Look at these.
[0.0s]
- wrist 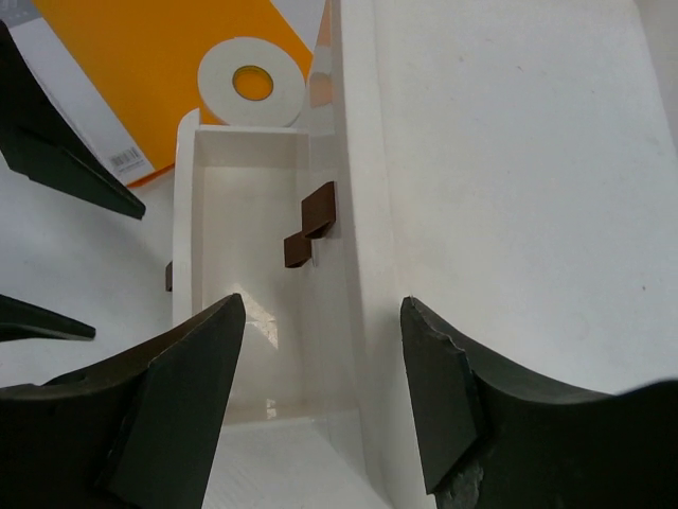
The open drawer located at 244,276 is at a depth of 395 mm.
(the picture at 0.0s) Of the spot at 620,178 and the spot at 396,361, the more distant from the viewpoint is the spot at 620,178.
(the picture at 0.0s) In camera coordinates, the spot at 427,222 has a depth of 181 mm.
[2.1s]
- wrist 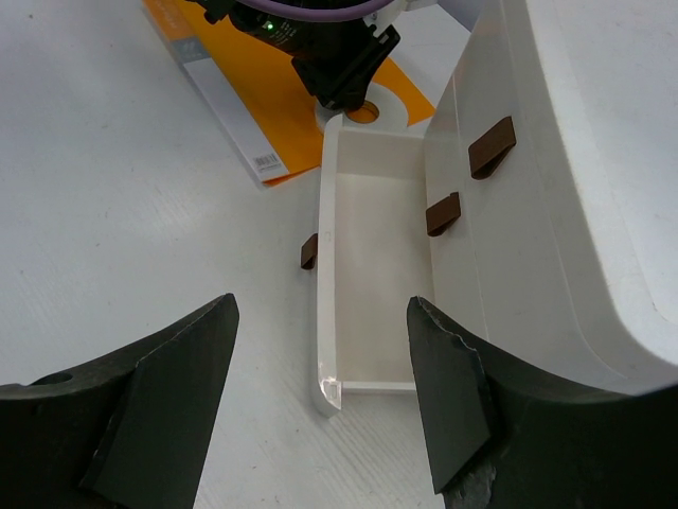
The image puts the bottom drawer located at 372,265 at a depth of 421 mm.
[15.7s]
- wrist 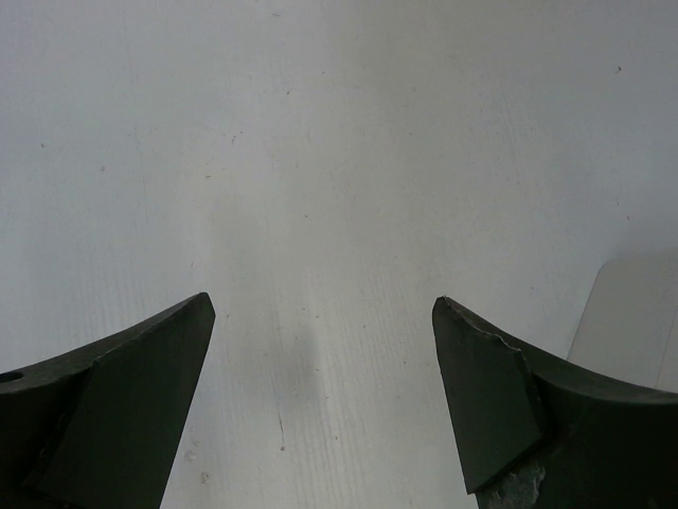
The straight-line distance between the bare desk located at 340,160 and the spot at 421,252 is 90 mm.
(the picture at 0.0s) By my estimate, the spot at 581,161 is 206 mm from the camera.
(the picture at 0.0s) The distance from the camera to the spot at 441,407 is 96 mm.
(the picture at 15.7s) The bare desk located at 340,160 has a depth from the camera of 308 mm.
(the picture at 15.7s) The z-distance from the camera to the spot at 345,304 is 287 mm.
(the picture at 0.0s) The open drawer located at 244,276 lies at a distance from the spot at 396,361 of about 265 mm.
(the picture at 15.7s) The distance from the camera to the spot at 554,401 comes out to 67 mm.
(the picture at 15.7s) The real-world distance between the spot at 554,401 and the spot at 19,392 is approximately 84 mm.
